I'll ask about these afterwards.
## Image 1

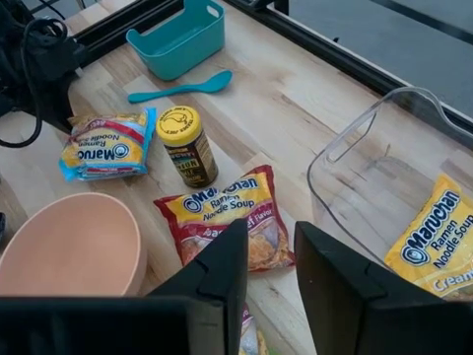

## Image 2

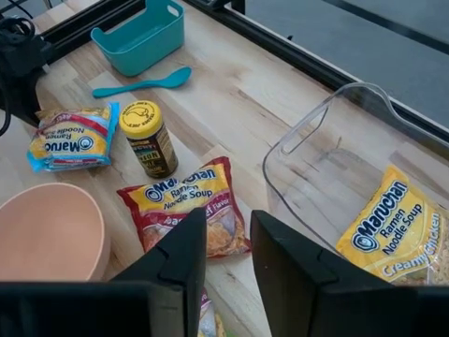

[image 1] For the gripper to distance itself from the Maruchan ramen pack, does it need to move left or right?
Right
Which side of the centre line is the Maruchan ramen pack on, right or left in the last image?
Left
